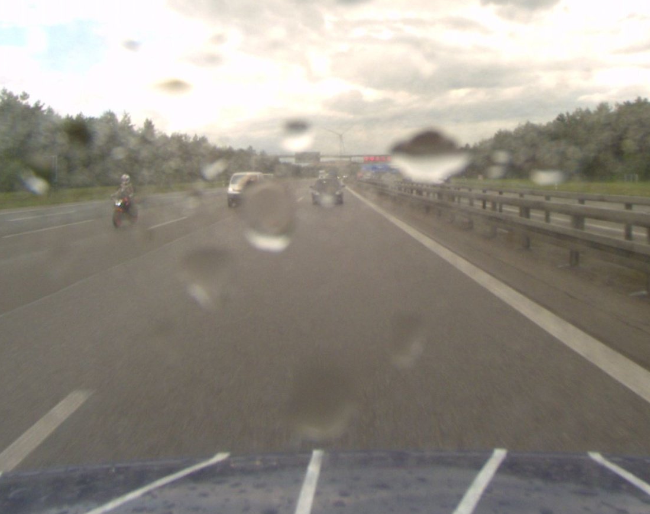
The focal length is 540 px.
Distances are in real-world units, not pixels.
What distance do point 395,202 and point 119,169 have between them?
5513 centimetres

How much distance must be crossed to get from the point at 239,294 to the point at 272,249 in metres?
4.47

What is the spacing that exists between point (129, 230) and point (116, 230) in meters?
0.42

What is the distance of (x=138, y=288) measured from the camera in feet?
27.3

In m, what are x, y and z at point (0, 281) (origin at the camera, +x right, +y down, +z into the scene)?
(-5.52, 0.37, 9.21)

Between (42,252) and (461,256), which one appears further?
(42,252)

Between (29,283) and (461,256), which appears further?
(461,256)

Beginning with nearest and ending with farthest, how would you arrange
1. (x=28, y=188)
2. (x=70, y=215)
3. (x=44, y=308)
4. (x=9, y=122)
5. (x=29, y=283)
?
(x=44, y=308), (x=29, y=283), (x=70, y=215), (x=28, y=188), (x=9, y=122)

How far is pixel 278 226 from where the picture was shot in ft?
56.6

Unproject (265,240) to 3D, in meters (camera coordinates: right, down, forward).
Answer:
(-1.56, -0.49, 13.81)

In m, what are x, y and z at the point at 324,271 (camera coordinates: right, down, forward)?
(-0.03, 0.20, 9.36)

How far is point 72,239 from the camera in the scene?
15370 mm

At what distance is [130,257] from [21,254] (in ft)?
9.60

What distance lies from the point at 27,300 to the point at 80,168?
197ft

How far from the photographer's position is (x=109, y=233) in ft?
54.7

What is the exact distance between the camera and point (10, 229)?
1898 centimetres

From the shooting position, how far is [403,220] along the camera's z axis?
1842 cm

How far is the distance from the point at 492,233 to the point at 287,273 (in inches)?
214

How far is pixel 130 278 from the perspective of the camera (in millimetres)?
9211

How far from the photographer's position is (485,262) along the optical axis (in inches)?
389

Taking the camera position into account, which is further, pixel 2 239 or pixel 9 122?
pixel 9 122

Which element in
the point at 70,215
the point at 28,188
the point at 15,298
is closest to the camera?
the point at 15,298

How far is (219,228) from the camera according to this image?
56.3 feet
